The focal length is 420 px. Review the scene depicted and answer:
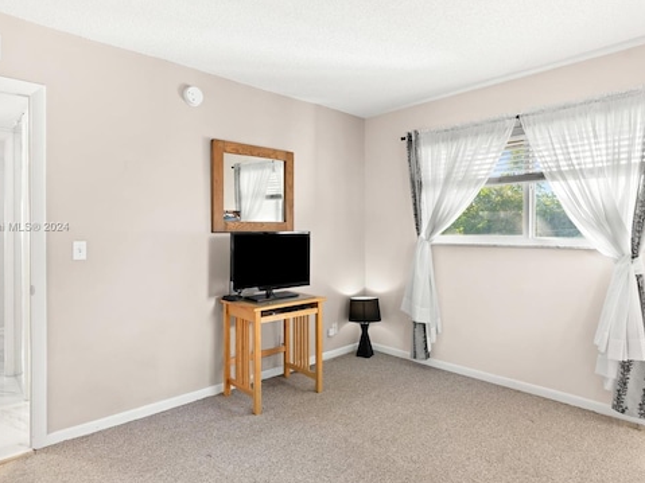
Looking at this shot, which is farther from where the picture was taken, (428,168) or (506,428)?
(428,168)

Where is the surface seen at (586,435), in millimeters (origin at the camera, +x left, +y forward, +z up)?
(-1687, 2737, -1235)

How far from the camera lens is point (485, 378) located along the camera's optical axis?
3724 millimetres

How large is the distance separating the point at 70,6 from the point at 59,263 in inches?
59.3

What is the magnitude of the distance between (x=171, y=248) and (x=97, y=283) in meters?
0.55

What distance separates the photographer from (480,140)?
3.66 metres

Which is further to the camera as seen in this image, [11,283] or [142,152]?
[11,283]

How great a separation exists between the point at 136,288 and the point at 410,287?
7.93 feet

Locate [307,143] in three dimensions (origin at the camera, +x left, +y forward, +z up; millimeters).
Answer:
(143, 4143, 968)

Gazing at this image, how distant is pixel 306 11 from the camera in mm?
2403

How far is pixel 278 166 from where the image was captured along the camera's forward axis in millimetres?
3874

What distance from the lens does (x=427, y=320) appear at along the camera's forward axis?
3.95 meters

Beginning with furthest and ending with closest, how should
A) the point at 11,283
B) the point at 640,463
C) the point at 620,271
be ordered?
1. the point at 11,283
2. the point at 620,271
3. the point at 640,463

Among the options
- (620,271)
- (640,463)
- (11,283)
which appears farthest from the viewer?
(11,283)

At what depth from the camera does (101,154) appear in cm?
283

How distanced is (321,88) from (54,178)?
7.23 feet

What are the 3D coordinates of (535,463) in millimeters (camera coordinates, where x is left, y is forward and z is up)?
(-1197, 2419, -1246)

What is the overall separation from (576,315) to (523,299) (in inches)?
16.1

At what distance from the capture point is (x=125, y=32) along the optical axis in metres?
2.68

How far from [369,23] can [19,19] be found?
2.08 m

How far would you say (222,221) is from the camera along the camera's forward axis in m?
3.46

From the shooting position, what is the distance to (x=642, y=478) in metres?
2.28
